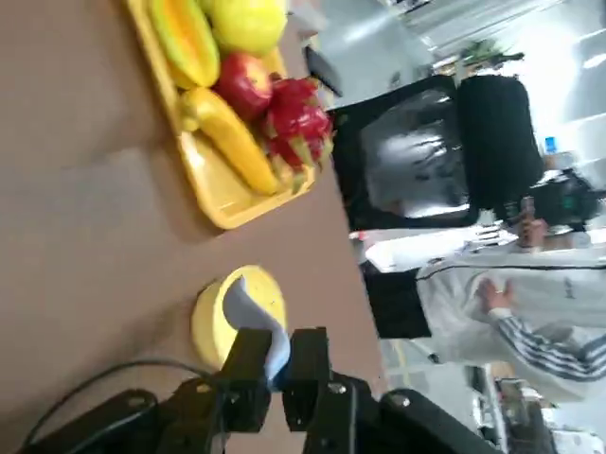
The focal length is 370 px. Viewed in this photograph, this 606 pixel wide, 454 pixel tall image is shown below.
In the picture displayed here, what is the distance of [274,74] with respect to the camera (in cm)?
51.5

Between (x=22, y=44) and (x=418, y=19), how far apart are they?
621.2cm

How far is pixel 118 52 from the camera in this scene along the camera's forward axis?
1.201 ft

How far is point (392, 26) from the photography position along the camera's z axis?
5101 mm

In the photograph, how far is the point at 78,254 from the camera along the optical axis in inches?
11.87

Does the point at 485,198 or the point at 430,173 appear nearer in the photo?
the point at 485,198

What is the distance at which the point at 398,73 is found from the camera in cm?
483.4

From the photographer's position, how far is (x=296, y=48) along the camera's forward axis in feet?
2.31

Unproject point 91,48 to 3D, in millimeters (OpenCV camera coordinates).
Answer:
(-202, -172, 342)

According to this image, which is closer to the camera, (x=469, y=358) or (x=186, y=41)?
(x=186, y=41)

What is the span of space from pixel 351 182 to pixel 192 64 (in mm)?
956

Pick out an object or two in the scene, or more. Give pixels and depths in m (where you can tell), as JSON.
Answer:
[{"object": "spoon", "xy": [258, 313]}, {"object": "yellow bowl", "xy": [215, 311], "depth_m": 0.355}]

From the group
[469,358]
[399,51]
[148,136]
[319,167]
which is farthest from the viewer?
[399,51]

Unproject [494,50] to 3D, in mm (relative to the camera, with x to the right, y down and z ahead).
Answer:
(2945, -2818, 5662)

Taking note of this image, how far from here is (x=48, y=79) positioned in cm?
30.5

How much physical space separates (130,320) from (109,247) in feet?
0.23

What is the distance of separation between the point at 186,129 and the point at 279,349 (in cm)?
27.6

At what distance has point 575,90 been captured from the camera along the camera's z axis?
5304 mm
